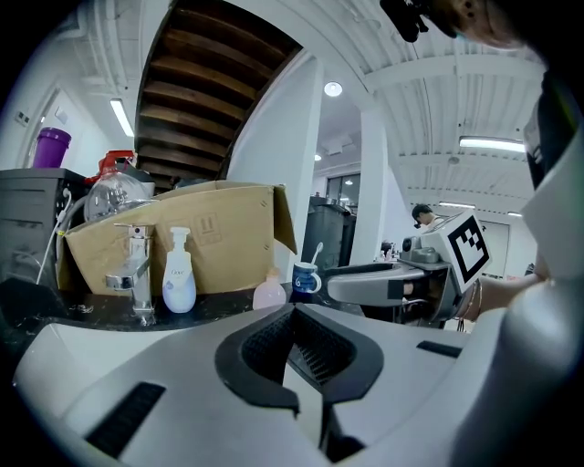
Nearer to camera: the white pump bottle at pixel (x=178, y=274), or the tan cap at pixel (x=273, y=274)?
the white pump bottle

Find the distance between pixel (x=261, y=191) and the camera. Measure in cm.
32.3 cm

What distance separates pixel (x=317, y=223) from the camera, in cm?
101.5 cm

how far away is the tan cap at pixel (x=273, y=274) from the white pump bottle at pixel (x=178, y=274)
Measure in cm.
19.2 cm

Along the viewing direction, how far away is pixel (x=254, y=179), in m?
1.253 m

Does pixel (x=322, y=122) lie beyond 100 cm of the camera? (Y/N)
Y

